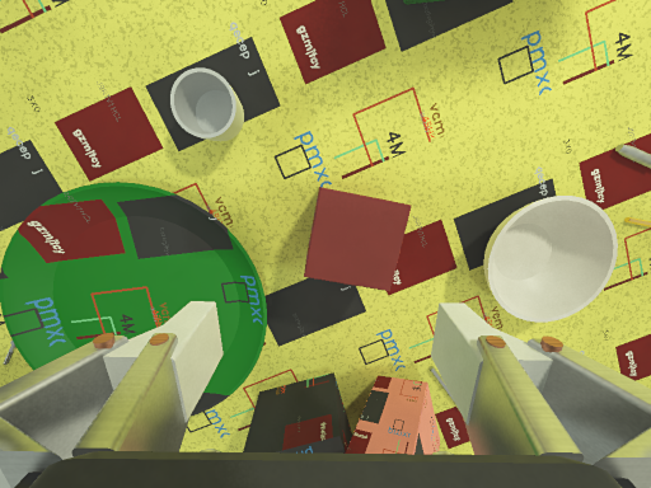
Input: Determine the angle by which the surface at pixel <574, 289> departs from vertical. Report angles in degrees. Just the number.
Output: 26
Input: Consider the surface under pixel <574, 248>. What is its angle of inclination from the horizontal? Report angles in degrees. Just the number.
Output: 51
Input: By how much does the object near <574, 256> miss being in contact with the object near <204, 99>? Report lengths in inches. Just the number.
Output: 7
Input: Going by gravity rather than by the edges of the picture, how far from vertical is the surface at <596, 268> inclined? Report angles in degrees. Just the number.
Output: 20
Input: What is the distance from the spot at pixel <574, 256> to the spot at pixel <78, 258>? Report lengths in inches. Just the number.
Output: 14
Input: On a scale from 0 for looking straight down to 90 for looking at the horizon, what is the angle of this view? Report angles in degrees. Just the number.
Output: 12
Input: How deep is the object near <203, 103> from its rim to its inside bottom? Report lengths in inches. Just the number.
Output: 1
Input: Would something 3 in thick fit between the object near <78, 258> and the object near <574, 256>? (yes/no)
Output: Yes.
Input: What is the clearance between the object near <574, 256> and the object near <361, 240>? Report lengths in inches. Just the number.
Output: 3
